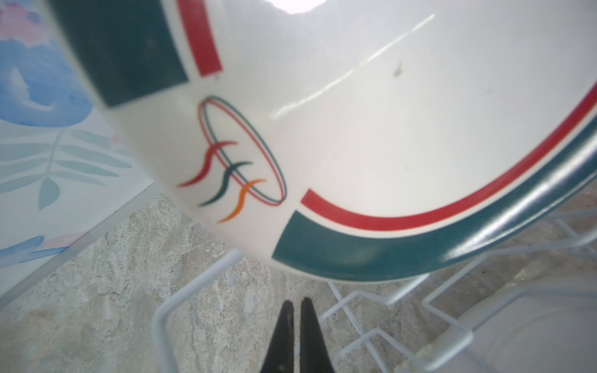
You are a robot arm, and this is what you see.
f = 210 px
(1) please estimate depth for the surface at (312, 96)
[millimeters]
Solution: 54 mm.
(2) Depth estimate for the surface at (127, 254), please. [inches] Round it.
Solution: 9 in.
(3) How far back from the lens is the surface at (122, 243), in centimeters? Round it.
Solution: 23 cm.
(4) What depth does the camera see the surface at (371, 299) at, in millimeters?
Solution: 169 mm.
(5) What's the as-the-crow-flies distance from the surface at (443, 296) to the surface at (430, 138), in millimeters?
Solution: 149 mm.
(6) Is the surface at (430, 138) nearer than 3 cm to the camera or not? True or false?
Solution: False.
